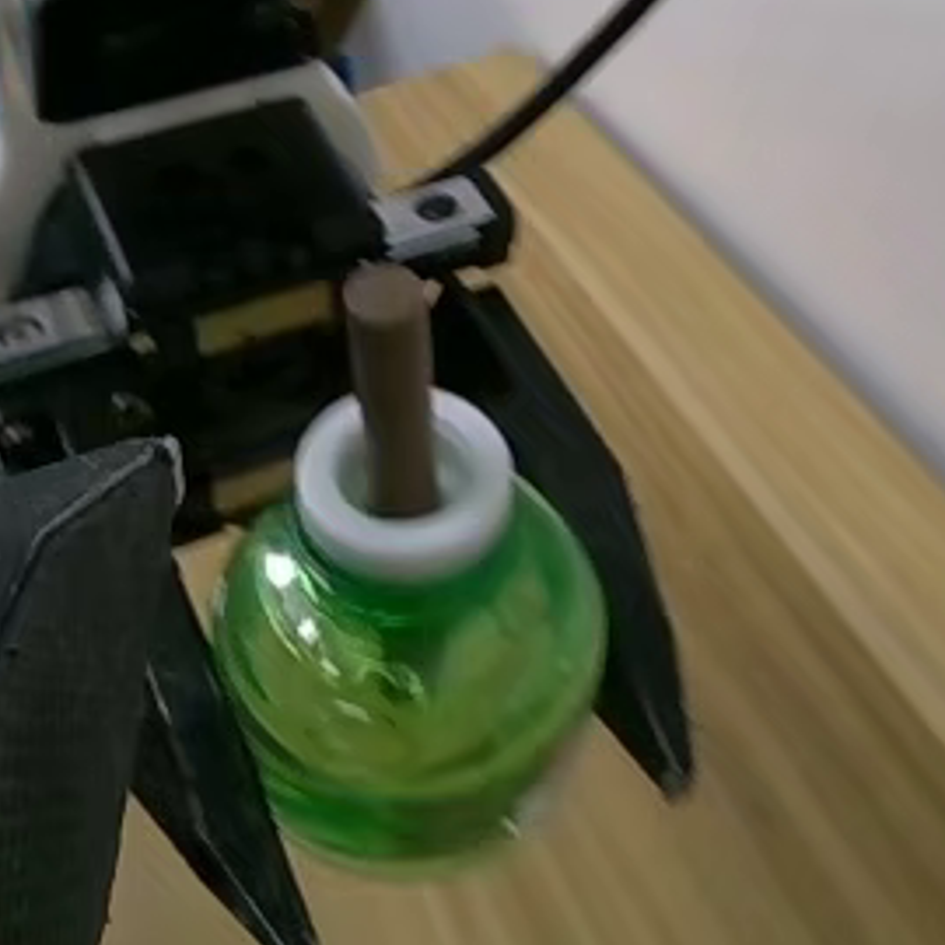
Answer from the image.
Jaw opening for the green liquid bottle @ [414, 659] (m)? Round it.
Maybe 0.04 m.
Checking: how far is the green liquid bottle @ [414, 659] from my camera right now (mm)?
I'd estimate 126 mm.
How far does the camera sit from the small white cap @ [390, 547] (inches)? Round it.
5 in from the camera.
